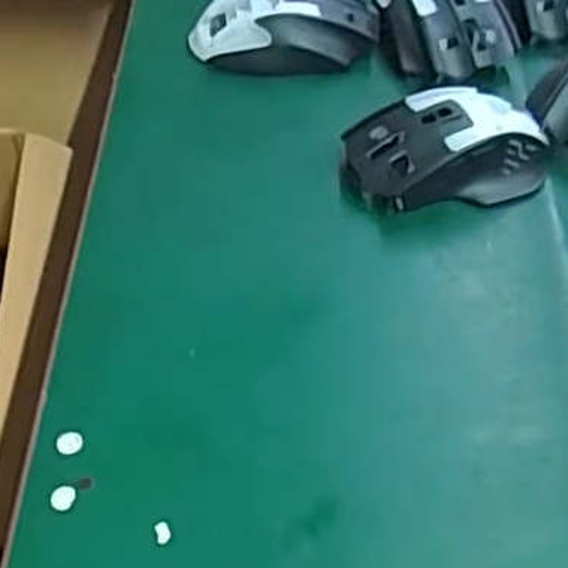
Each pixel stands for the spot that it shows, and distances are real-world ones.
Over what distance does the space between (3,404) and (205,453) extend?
0.212 metres

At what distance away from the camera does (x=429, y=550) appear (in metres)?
0.342

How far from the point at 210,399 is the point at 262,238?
4.30 inches

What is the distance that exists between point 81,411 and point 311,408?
0.100 metres

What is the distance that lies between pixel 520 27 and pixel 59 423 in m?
0.376

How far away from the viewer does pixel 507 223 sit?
465mm

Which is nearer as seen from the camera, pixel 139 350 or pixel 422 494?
pixel 422 494

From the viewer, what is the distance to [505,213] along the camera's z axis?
1.539 feet

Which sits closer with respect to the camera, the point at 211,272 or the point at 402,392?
the point at 402,392

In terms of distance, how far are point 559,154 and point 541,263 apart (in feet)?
0.256

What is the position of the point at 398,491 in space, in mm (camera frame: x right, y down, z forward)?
(47, 85, 359)

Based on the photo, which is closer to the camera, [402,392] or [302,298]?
[402,392]

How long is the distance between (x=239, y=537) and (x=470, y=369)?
0.130m

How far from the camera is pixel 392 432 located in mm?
378

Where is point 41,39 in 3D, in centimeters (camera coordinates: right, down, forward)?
(-22.0, -22.1, 83.6)

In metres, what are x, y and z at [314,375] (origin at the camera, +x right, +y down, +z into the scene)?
(0.014, 0.041, 0.398)

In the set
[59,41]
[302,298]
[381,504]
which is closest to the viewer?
[381,504]

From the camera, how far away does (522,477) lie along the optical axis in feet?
1.190

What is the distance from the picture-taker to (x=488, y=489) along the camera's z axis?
1.181ft

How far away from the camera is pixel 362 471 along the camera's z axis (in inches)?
14.42

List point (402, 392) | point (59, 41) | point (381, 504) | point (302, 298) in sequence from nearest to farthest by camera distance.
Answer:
1. point (381, 504)
2. point (402, 392)
3. point (302, 298)
4. point (59, 41)

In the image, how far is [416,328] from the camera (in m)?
0.418

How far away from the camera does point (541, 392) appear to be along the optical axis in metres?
0.391
